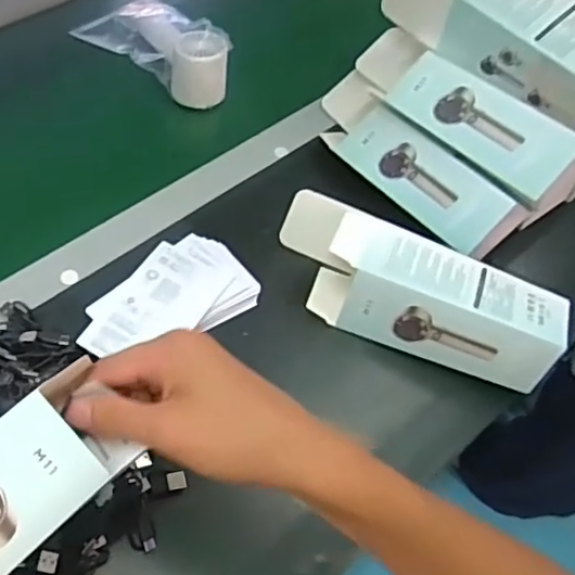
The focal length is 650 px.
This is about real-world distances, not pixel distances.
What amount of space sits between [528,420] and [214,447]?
1.206 metres

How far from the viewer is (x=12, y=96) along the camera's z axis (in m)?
0.758

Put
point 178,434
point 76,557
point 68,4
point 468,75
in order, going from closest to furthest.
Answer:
point 178,434 < point 76,557 < point 468,75 < point 68,4

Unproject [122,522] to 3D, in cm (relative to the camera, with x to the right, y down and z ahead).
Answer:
(-11.3, 16.0, 42.7)

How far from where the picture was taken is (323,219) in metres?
0.578

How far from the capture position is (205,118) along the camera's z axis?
2.303ft

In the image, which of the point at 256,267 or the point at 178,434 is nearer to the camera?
the point at 178,434

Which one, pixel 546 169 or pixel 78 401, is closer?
pixel 78 401

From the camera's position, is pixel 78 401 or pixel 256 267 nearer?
pixel 78 401

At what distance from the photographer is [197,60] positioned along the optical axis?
64.9cm

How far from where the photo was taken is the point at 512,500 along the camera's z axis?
4.840ft

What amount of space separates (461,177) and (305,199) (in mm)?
141

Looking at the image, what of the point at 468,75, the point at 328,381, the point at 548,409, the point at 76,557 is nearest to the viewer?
the point at 76,557

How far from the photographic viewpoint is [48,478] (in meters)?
0.286

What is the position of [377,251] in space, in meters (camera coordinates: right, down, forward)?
(0.069, -0.029, 0.551)

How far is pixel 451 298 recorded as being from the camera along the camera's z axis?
0.537m

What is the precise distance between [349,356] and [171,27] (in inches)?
16.01

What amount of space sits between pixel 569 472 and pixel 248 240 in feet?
3.630

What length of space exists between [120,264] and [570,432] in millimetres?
1094

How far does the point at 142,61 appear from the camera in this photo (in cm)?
66.7

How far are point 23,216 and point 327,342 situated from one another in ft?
1.451

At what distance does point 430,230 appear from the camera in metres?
0.614

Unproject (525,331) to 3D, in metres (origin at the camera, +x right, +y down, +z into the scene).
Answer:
(0.173, 0.034, 0.525)
